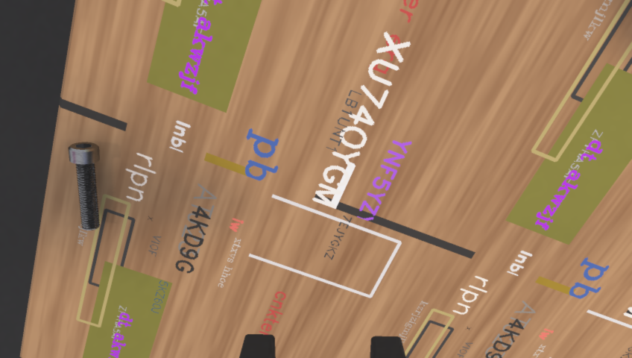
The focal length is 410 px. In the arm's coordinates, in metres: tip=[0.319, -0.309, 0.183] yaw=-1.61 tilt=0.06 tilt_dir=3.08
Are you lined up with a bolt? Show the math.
Bolt: at (86, 182)
Spot straight below the gripper: (323, 212)
Gap right in the image ≈ -0.110 m
Gap up in the image ≈ 0.020 m
Image right, in the arm's axes = (cos(yaw), sin(yaw)) = (cos(-1.61), sin(-1.61)) = (-0.039, -0.999)
Image up, in the arm's axes = (-sin(yaw), cos(yaw)) = (0.999, -0.039)
Move = gap right × image right + gap up × image up = -0.110 × (-0.039, -0.999) + 0.020 × (0.999, -0.039) = (0.024, 0.109) m
New position = tip + move = (0.319, -0.309) + (0.024, 0.109) = (0.343, -0.200) m
Distance to move = √(0.024² + 0.109²) = 0.112 m
Lined up (within 0.02 m)? 0.112 ≥ 0.02, so no
